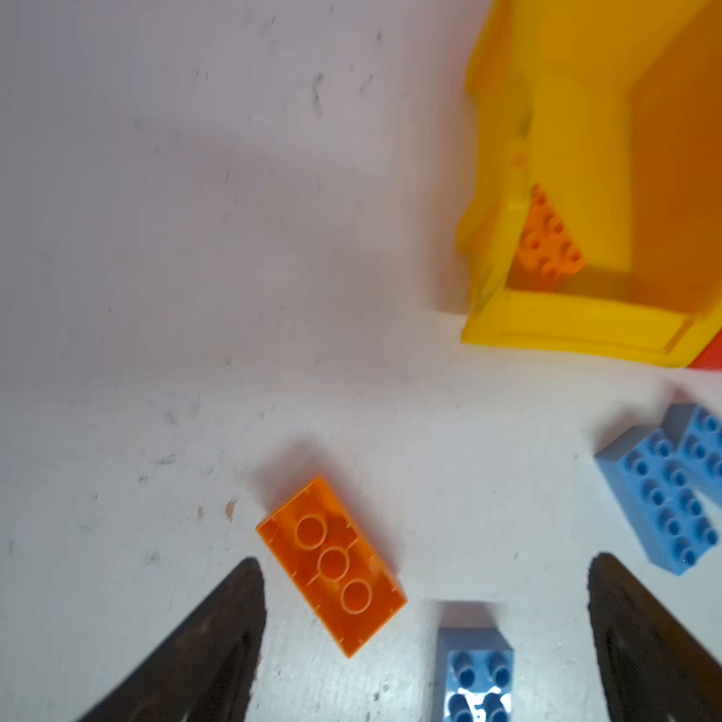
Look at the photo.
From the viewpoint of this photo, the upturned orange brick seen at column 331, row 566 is 17.4 centimetres away.
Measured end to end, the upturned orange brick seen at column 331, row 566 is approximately 6.5 centimetres.
